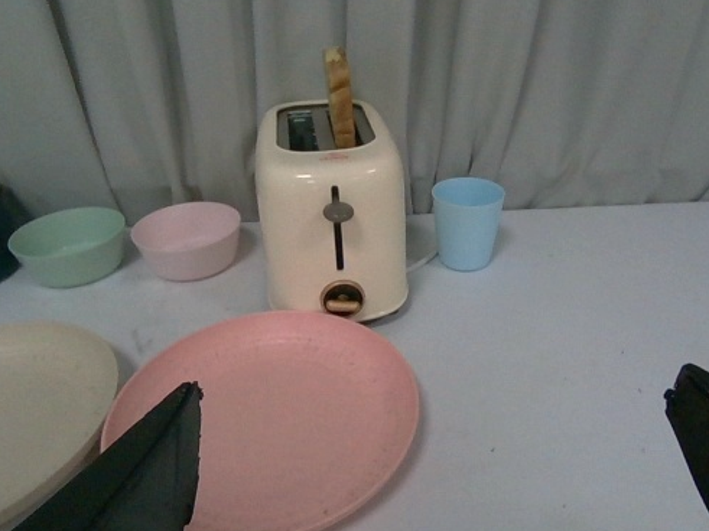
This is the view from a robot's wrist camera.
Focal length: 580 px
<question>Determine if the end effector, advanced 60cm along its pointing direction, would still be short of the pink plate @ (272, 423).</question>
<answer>No</answer>
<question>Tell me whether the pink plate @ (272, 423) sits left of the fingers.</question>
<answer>Yes</answer>
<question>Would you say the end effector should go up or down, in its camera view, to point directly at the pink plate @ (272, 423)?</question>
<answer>It's down.</answer>
